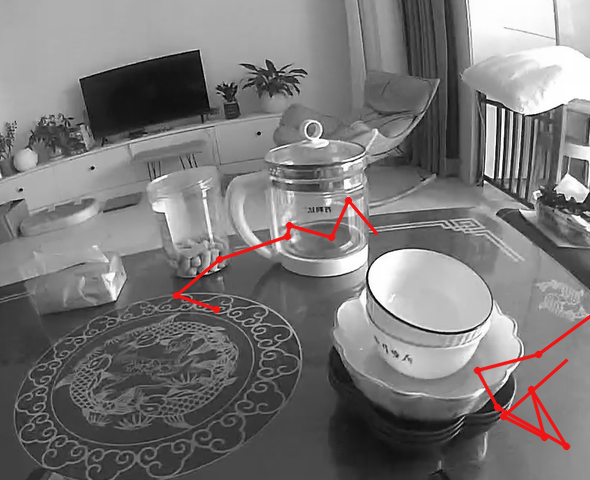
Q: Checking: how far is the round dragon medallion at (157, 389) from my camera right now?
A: Roughly 43.7 centimeters from the viewpoint.
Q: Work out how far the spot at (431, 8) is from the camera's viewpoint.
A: It's 228.6 centimeters away.
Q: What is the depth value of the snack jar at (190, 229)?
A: Around 65.0 centimeters.
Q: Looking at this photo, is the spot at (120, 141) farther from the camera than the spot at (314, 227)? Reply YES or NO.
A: YES
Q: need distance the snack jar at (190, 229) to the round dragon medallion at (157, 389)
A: 28.0 centimeters
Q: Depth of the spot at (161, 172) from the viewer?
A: About 289.1 centimeters.
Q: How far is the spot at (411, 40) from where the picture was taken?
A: The camera is 256.0 centimeters from the spot at (411, 40).
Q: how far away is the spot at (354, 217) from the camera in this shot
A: I'd estimate 63.0 centimeters.
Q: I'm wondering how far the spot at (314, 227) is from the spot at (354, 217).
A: Around 6.2 centimeters, point to point.
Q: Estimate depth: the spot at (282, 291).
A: Roughly 60.5 centimeters from the viewpoint.
